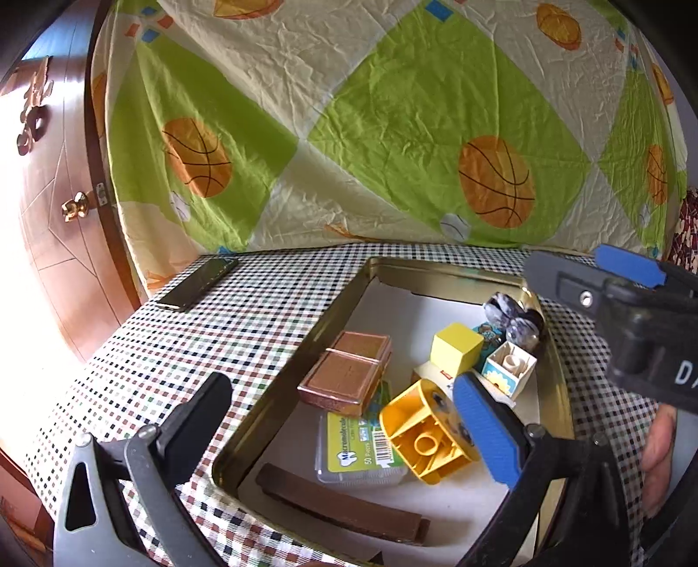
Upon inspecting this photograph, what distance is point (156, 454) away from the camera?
0.055 meters

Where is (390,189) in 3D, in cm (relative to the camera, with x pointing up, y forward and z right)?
(17.4, 39.9, 7.9)

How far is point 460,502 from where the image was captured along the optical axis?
0.115m

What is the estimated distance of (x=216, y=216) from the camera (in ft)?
1.384

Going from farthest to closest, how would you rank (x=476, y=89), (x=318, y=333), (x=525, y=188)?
(x=525, y=188) → (x=476, y=89) → (x=318, y=333)

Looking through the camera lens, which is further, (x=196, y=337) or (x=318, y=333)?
(x=196, y=337)

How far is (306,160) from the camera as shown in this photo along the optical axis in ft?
1.272

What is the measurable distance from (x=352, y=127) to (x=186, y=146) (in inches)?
11.23

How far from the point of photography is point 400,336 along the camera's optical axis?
0.833 feet

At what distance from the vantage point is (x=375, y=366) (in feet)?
0.563

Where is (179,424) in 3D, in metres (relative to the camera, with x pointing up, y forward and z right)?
(-0.040, 0.067, -0.052)

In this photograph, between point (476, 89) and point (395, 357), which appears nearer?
point (395, 357)

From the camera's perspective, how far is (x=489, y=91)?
27.0 cm

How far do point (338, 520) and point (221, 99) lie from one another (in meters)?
0.533

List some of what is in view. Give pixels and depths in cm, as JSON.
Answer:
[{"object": "yellow face block", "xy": [425, 441], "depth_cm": 11.4}, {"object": "gold tin", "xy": [332, 314], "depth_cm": 23.8}]

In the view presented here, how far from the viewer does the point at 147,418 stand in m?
0.181

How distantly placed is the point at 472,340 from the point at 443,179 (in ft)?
0.976

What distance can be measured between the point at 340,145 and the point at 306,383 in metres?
0.351
